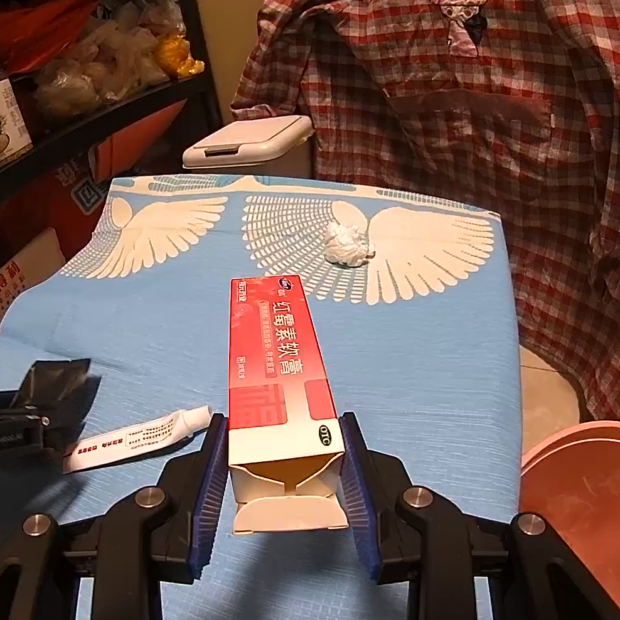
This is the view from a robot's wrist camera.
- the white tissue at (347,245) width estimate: 46 mm
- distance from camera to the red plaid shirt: 353 mm
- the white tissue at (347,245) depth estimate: 331 mm
